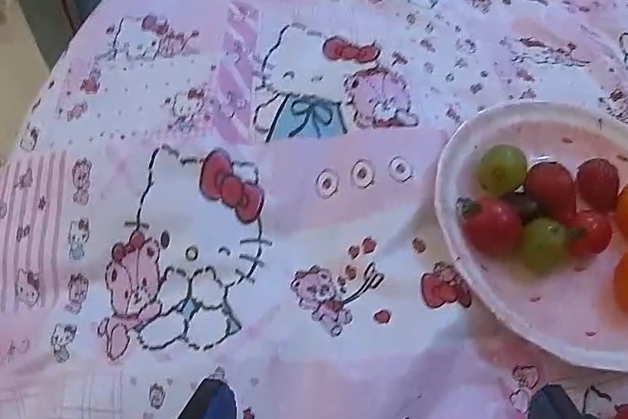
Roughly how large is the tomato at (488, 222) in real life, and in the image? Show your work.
Real size ~ 3.1 cm
Edges: (488, 254), (489, 198)
Apparent size = sqrt((489 - 488)**2 + (254 - 198)**2) = 56 px
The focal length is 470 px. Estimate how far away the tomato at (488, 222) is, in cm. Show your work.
Distance = focal length * real size / apparent size = 470 * 3.1 / 56 = 26.0 cm
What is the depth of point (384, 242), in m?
0.263
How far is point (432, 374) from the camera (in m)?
0.224
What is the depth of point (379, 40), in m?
0.347
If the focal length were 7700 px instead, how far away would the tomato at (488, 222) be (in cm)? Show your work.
Distance = focal length * real size / apparent size = 7700 * 3.1 / 56 = 426.2 cm
